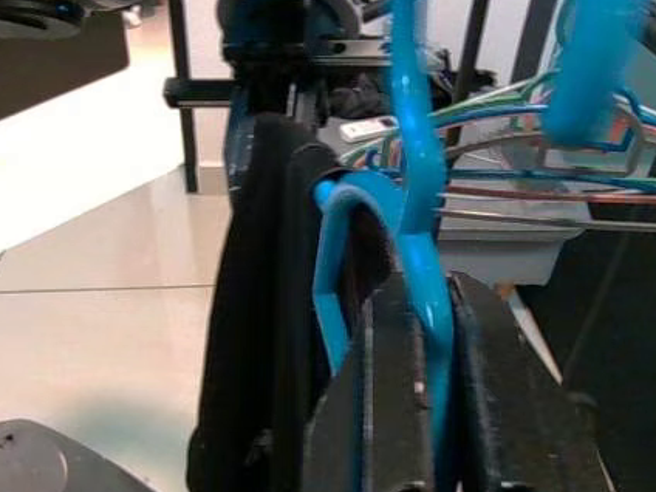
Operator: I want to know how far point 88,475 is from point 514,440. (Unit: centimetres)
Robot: 42.6 centimetres
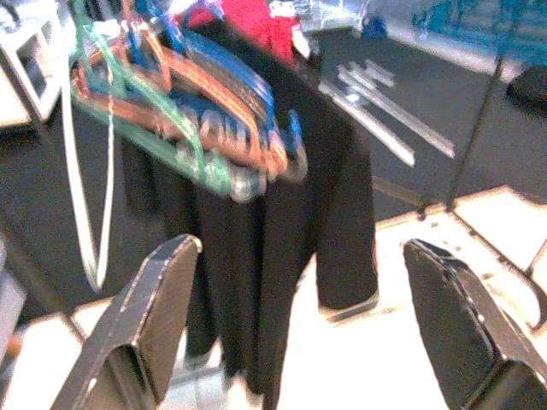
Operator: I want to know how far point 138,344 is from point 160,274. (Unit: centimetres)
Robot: 1.9 centimetres
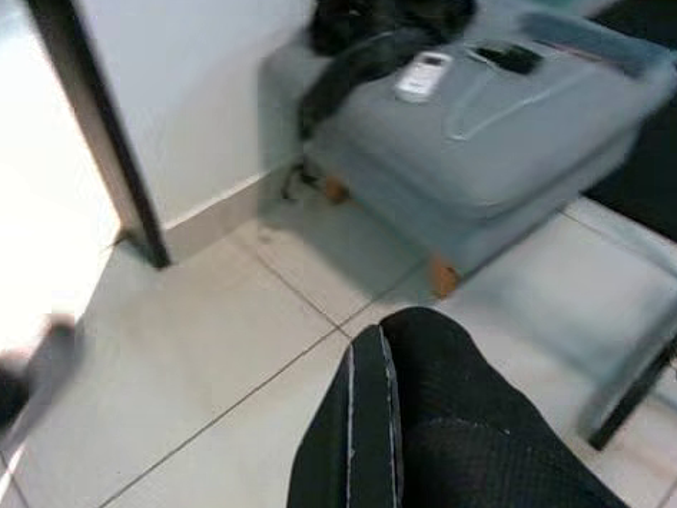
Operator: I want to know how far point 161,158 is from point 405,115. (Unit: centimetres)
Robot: 43.6 centimetres
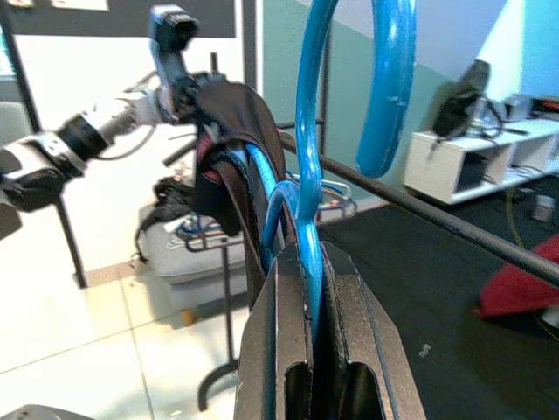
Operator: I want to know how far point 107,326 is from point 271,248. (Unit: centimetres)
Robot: 121.2 centimetres
